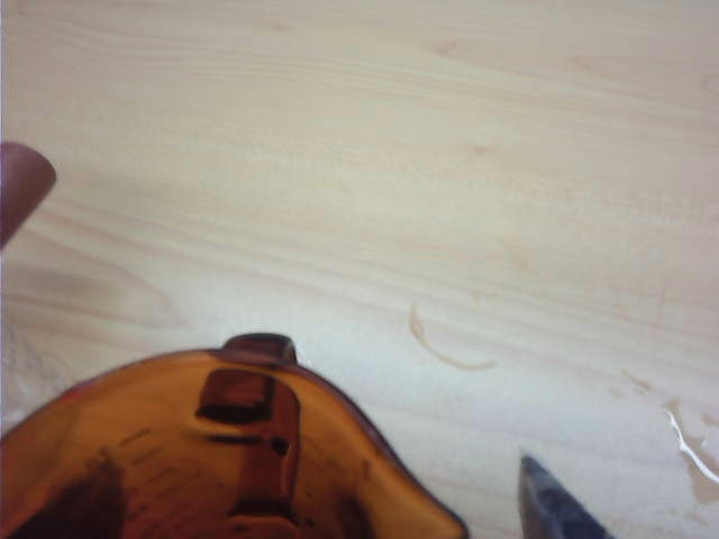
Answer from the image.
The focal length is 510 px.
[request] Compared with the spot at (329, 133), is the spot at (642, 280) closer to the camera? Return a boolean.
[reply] True
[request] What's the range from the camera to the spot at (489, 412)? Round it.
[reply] 14 centimeters.
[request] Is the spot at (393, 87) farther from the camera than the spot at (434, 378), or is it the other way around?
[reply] The spot at (393, 87).
